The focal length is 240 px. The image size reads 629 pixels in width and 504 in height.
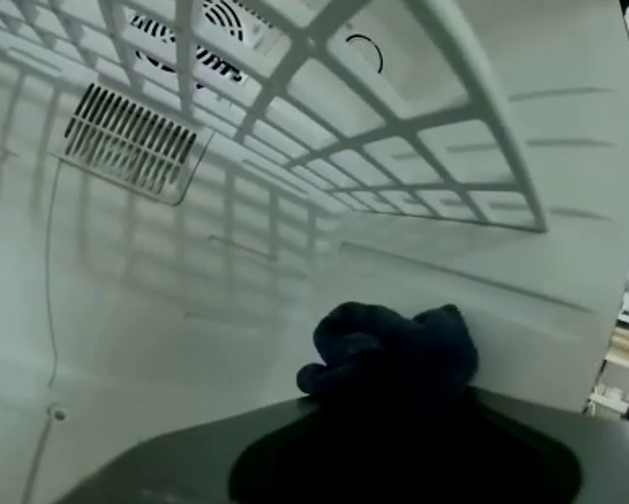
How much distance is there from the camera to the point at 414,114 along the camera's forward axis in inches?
2.30

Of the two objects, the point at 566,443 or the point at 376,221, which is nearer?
the point at 566,443

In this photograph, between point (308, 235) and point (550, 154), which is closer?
point (550, 154)

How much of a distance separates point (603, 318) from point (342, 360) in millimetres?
100

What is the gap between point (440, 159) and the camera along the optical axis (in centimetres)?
7.3

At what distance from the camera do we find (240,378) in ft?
0.681

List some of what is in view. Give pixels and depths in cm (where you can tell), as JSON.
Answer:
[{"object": "bunched dark cloth", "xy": [391, 352], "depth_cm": 8.1}, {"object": "wire shelf", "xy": [354, 83]}]

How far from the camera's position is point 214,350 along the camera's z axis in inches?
7.77

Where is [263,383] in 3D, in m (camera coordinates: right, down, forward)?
(-0.052, 0.117, 0.215)

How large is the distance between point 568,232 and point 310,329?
0.188 m

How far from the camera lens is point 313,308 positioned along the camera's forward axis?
20.6 centimetres

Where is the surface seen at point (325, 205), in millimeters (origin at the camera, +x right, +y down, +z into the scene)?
(8, -41, 214)

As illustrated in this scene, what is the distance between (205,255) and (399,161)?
6.41 inches

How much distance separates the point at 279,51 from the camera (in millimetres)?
172

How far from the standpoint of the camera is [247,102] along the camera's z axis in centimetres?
10.0

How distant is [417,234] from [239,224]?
131 mm

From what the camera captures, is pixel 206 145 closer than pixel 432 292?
No

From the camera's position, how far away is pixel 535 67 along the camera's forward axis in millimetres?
93
